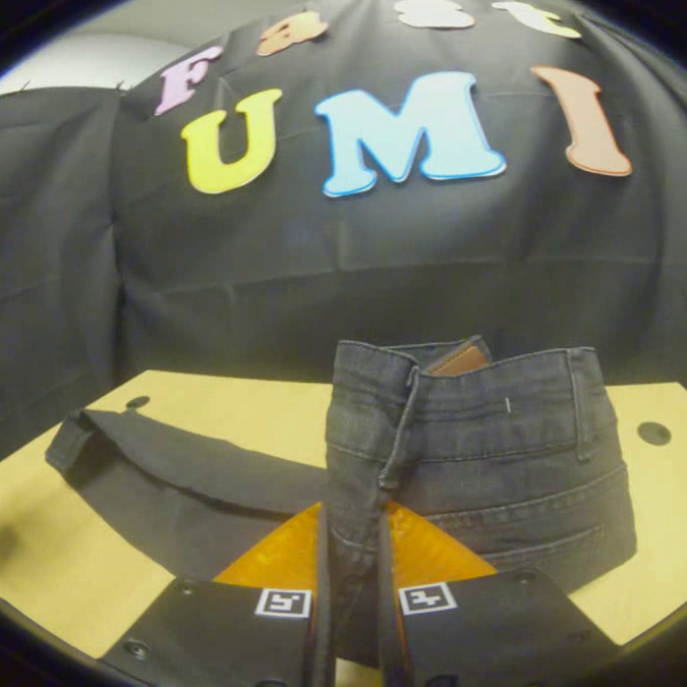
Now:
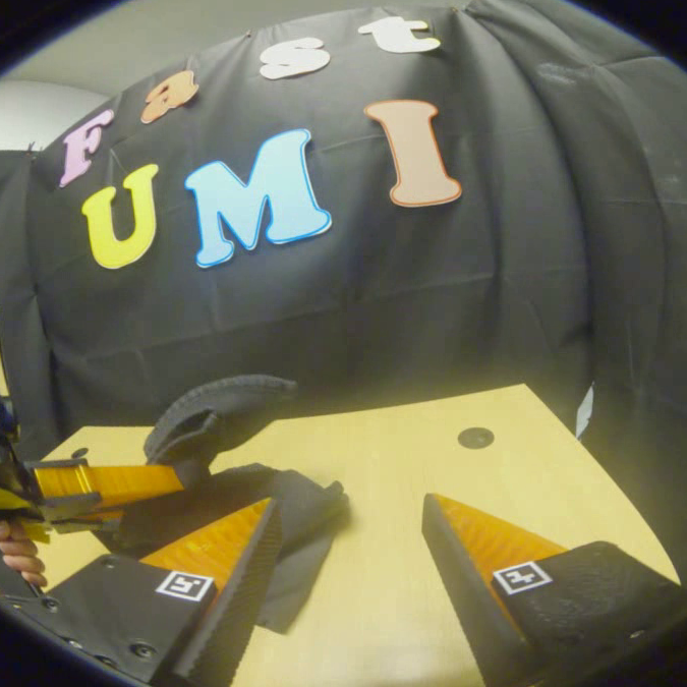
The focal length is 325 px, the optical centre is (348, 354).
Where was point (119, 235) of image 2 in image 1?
[226, 158]
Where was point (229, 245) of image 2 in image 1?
[370, 175]
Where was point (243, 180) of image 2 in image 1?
[393, 110]
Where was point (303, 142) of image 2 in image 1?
[467, 84]
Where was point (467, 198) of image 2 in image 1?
[635, 178]
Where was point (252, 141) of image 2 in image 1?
[401, 77]
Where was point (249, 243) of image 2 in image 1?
[398, 175]
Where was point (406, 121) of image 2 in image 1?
[574, 89]
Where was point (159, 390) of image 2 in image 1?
[250, 334]
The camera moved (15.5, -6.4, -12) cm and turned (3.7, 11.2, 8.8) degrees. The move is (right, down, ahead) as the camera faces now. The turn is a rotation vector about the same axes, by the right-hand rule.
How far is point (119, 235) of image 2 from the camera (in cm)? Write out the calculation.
Same point in image 1: (226, 158)
Lens distortion: too large to triangulate
Estimated depth ~ 70.9 cm
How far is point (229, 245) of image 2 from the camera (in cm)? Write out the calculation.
Same point in image 1: (370, 175)
Lens distortion: too large to triangulate
Estimated depth ~ 64.7 cm
